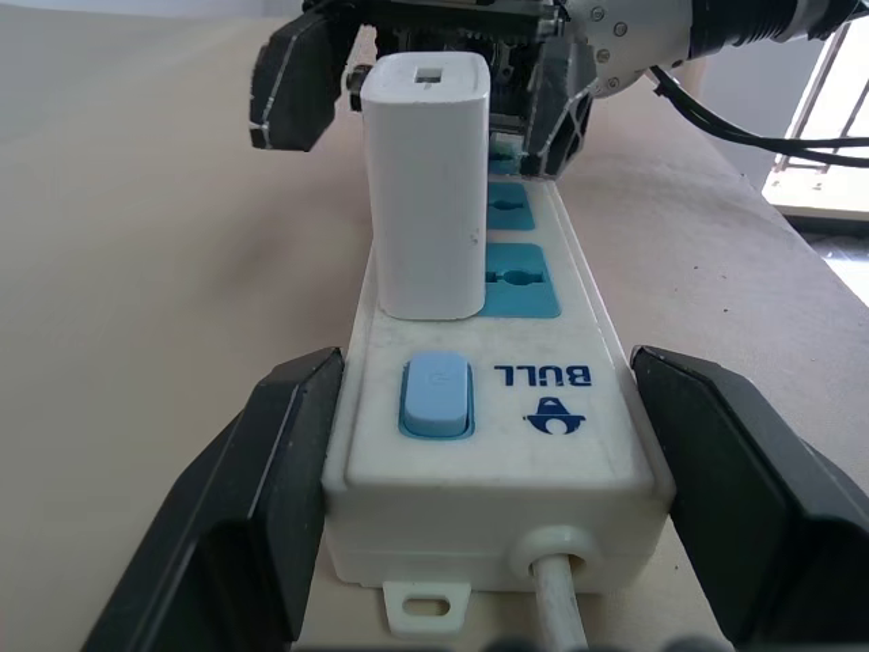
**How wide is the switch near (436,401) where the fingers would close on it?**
0.012 meters

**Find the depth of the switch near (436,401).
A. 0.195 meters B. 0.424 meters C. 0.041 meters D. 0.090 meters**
D

